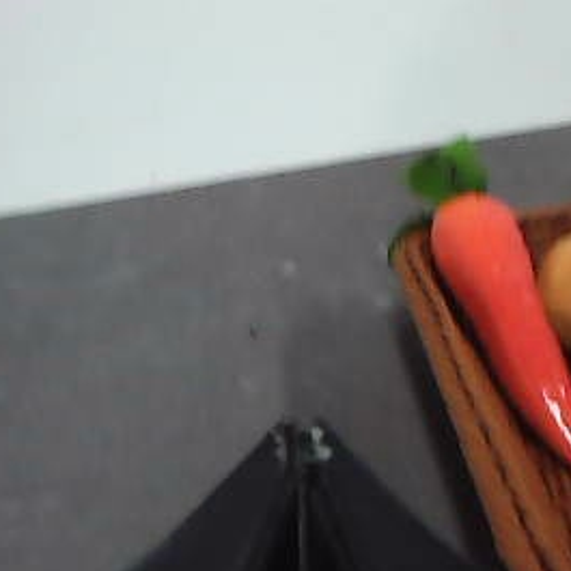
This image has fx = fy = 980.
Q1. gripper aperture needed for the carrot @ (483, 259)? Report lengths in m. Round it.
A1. Somewhere near 0.03 meters.

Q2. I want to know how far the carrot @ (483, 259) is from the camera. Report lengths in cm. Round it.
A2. It's roughly 43 centimeters from the lens.

